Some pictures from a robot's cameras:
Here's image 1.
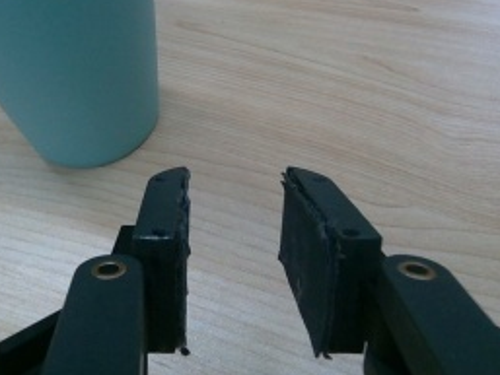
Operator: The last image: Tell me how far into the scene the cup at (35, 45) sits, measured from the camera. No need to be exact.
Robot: approx. 13 cm
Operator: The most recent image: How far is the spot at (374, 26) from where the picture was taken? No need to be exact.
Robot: approx. 27 cm
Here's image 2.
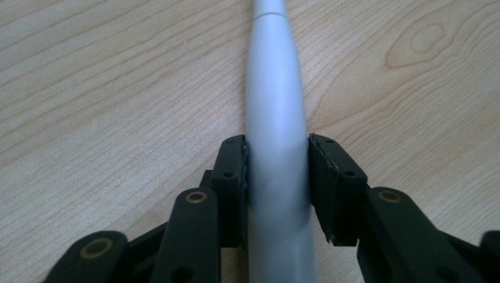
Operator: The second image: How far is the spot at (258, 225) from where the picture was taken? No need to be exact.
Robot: approx. 9 cm
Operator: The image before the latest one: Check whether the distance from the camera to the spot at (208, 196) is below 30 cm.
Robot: yes
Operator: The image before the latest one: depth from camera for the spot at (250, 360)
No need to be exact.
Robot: approx. 15 cm
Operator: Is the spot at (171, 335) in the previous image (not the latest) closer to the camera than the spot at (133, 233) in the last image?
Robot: yes
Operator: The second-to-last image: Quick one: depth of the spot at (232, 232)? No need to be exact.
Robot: approx. 18 cm
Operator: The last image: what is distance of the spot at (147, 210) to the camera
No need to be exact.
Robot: approx. 10 cm
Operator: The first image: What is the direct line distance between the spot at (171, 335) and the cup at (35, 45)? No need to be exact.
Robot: approx. 11 cm
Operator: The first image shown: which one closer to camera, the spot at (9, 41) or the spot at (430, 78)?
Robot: the spot at (9, 41)
